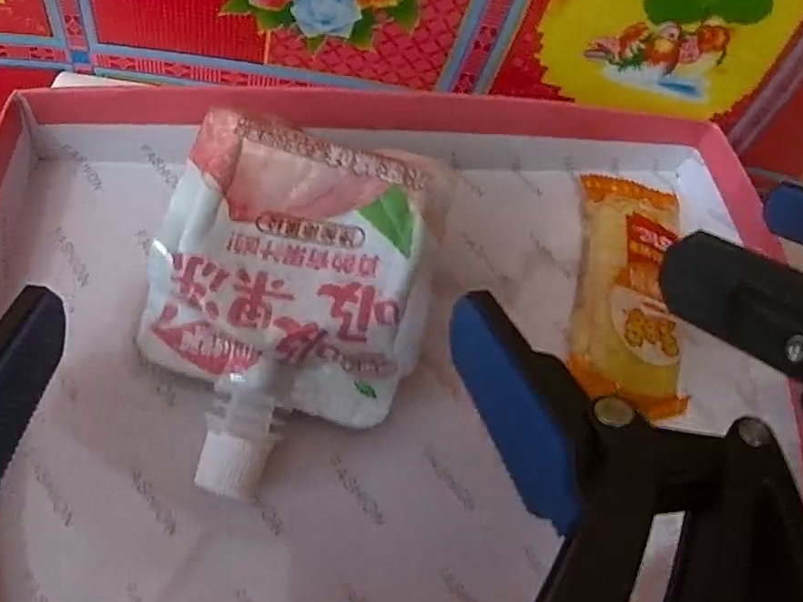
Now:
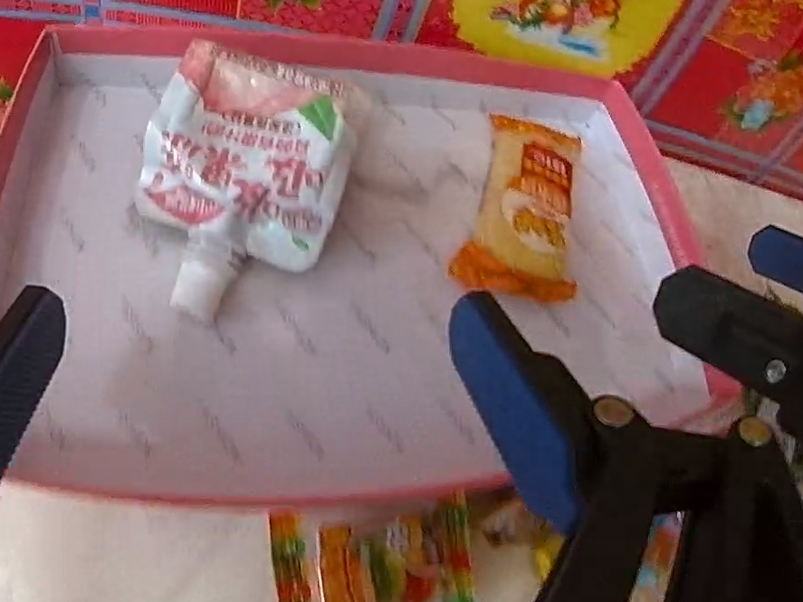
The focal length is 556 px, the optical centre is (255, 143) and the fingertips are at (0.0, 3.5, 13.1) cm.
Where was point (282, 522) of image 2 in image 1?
out of view
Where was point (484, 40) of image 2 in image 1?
[575, 84]
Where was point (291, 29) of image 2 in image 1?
[335, 77]
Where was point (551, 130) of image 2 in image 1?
[645, 188]
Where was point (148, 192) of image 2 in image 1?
[156, 329]
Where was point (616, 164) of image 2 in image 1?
[714, 223]
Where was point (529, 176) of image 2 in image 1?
[636, 263]
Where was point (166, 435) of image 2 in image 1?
out of view
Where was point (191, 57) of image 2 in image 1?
[209, 136]
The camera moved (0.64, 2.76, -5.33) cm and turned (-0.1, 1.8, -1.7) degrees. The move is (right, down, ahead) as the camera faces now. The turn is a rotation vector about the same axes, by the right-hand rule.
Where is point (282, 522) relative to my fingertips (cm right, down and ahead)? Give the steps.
Same point in image 1: out of view, so can't triangulate
Estimated depth ≈ 12.1 cm
Right of the camera ≈ 0.7 cm
Down from the camera ≈ 9.9 cm
Offset = (right, down, depth) − fingertips = (0.7, 9.9, 12.1) − (0.0, 3.5, 13.1) = (0.7, 6.4, -1.0) cm
Is that point where the fingertips would close? no
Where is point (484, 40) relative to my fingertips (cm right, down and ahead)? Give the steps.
Same point in image 1: (575, 84)
Lens distortion: too large to triangulate
Estimated depth ≈ 23.0 cm
Right of the camera ≈ 10.2 cm
Down from the camera ≈ -4.6 cm
Offset = (right, down, depth) − fingertips = (10.2, -4.6, 23.0) − (0.0, 3.5, 13.1) = (10.2, -8.1, 9.9) cm
Is that point where the fingertips would close? no
